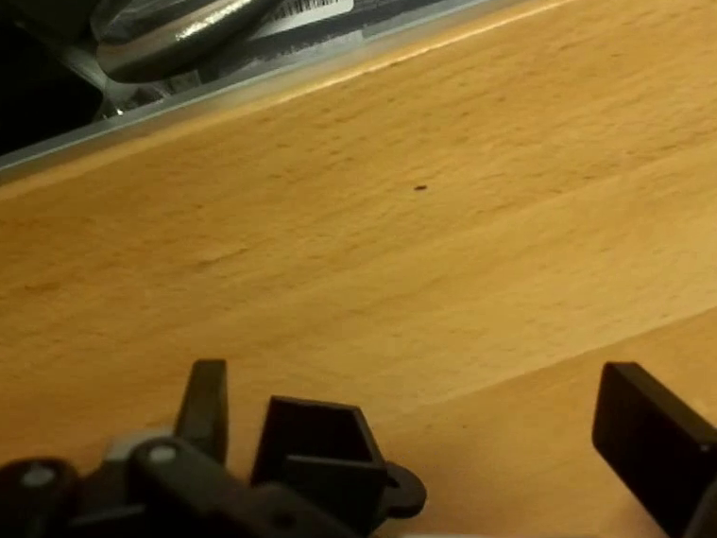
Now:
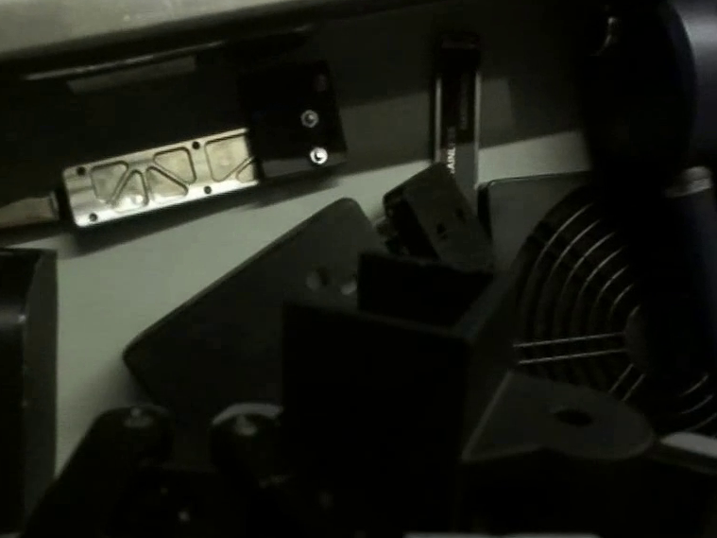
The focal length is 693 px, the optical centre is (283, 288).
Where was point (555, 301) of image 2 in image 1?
out of view
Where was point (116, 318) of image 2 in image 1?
out of view
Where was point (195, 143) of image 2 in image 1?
out of view
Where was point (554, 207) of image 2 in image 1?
out of view
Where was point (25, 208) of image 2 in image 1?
out of view
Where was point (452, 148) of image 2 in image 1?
out of view
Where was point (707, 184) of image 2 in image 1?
out of view
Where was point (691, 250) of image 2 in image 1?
out of view
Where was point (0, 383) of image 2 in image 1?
out of view
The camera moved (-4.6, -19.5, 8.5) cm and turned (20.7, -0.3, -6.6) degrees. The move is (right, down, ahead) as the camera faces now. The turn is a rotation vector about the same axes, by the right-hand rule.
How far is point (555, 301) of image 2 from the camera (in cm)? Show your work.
In image 1: out of view, so can't triangulate
Depth by eye ~ 24.6 cm
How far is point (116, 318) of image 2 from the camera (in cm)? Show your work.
In image 1: out of view, so can't triangulate
Depth by eye ~ 23.7 cm
